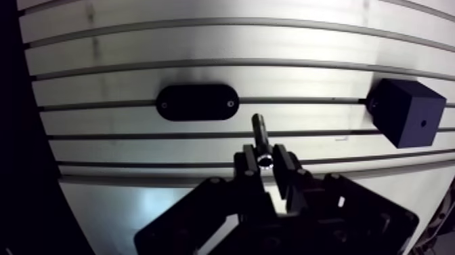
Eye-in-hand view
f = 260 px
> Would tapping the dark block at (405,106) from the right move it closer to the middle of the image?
Yes.
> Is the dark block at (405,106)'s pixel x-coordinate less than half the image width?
No.
